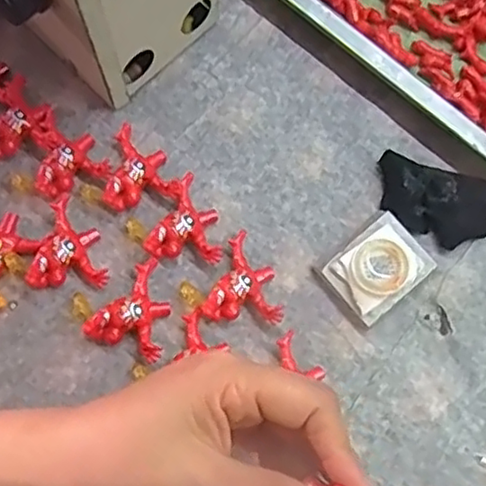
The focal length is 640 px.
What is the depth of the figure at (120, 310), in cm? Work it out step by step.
Endpoints: (157, 260), (86, 337)
Actual size ≈ 5.2 cm
Size in pixels = sqrt((157 - 86)^2 + (337 - 260)^2) = 105 px
Distance from the camera = focal length * actual size / size in pixels = 640 * 5.2 / 105 = 31.7 cm
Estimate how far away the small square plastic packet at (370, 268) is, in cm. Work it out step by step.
Endpoints: (341, 298), (411, 235)
Actual size ≈ 4.9 cm
Size in pixels = sqrt((411 - 341)^2 + (298 - 235)^2) = 94 px
Distance from the camera = focal length * actual size / size in pixels = 640 * 4.9 / 94 = 33.4 cm
